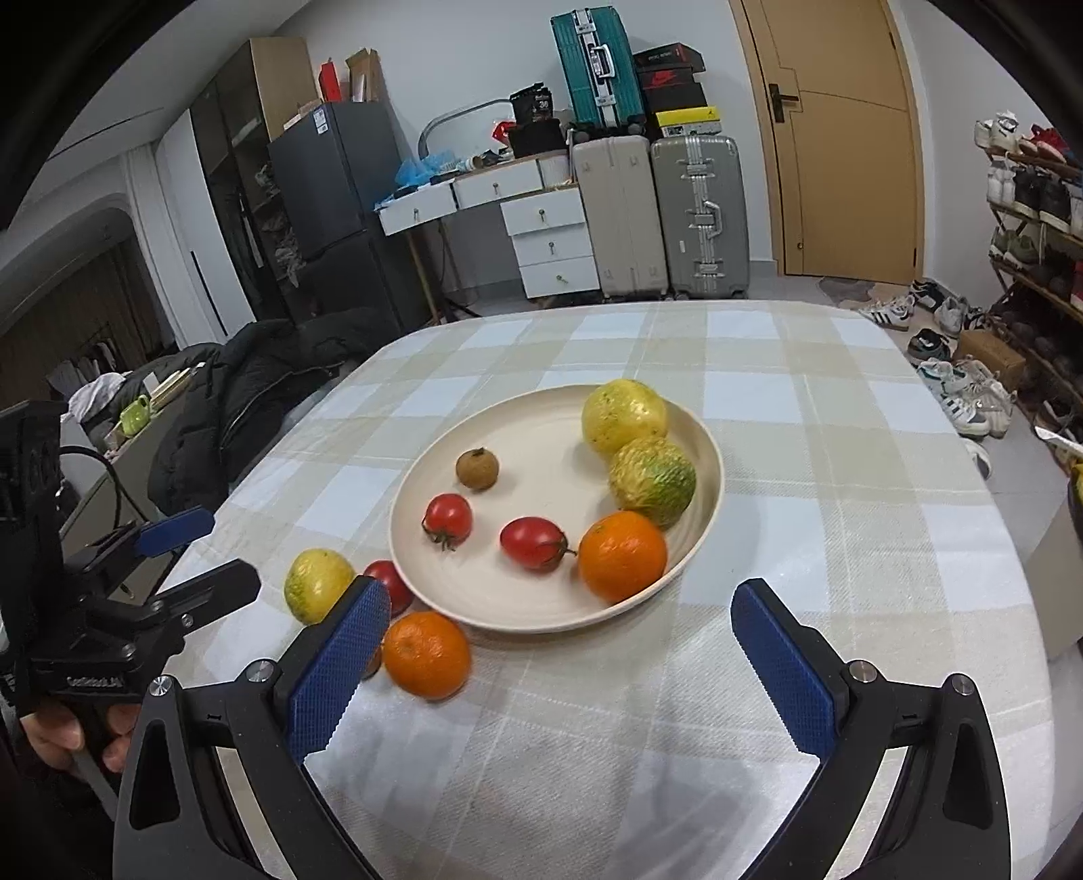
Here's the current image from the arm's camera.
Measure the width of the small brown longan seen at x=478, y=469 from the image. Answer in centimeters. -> 3.0 cm.
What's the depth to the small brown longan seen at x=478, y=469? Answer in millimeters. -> 269 mm.
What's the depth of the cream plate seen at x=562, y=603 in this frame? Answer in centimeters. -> 20.1 cm.
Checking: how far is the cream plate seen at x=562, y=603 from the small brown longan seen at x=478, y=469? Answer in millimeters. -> 110 mm.
